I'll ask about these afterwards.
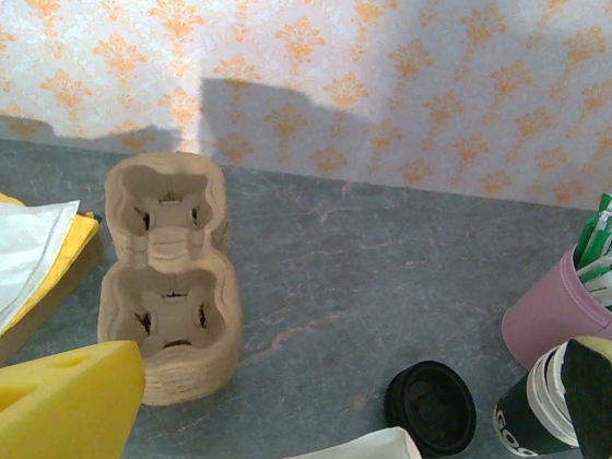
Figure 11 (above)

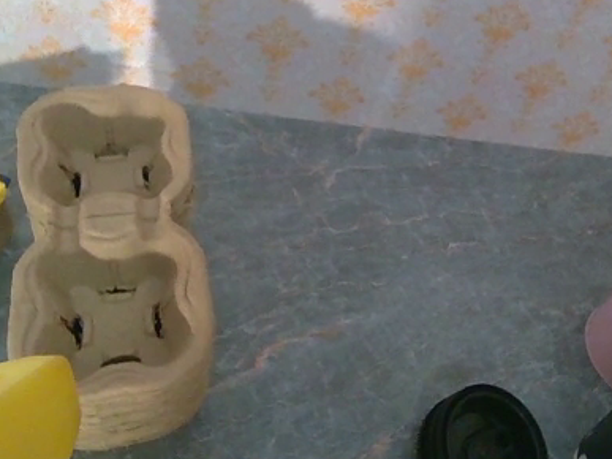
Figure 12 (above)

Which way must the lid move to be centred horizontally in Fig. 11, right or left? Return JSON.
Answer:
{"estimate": "left"}
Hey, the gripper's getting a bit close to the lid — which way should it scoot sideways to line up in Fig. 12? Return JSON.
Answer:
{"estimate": "right"}
